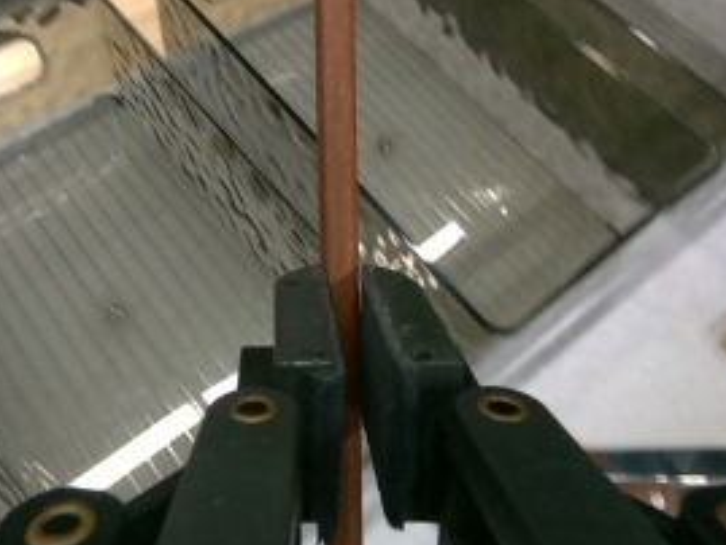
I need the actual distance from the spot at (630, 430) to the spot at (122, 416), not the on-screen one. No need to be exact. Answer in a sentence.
That's roughly 24 cm.

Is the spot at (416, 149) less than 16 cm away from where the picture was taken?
no

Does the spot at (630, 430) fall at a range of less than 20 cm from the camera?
no

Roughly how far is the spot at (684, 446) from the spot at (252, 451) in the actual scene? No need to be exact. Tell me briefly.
Close to 30 cm.

